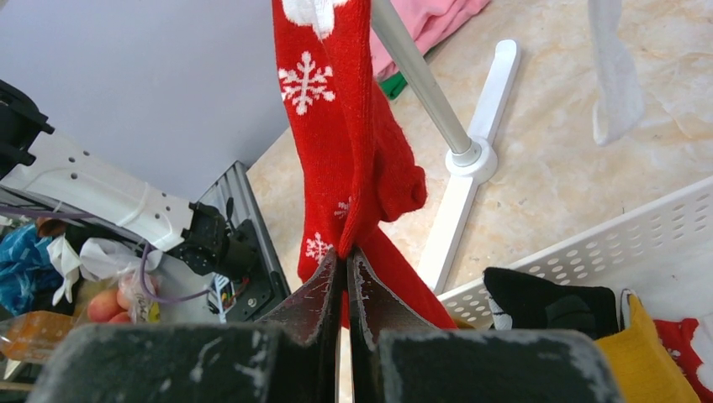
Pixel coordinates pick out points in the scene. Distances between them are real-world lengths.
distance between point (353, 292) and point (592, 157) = 37.8 cm
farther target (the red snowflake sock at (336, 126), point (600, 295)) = point (600, 295)
